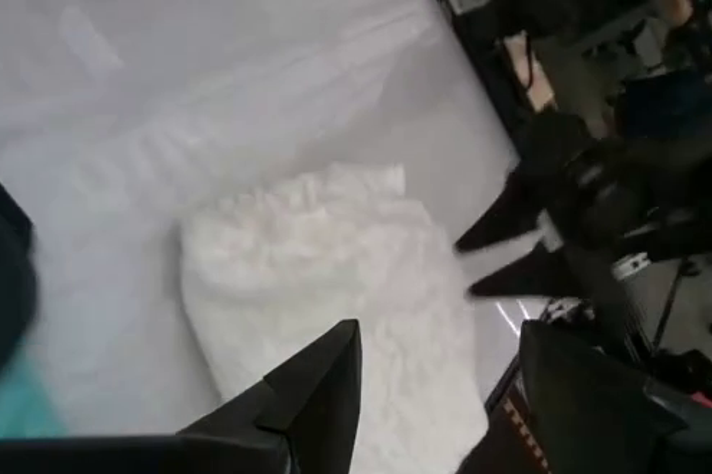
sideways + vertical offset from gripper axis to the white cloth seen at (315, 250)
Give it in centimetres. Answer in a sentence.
Move 8.7 centimetres to the left and 7.9 centimetres down.

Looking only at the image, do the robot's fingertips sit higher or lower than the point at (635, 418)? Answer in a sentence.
In the image, the robot's fingertips appear higher than the point at (635, 418).

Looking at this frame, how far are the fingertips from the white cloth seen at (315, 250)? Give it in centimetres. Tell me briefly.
Around 32.9 centimetres, I'd say.

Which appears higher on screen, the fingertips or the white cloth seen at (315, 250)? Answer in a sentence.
The white cloth seen at (315, 250) is higher in the picture.

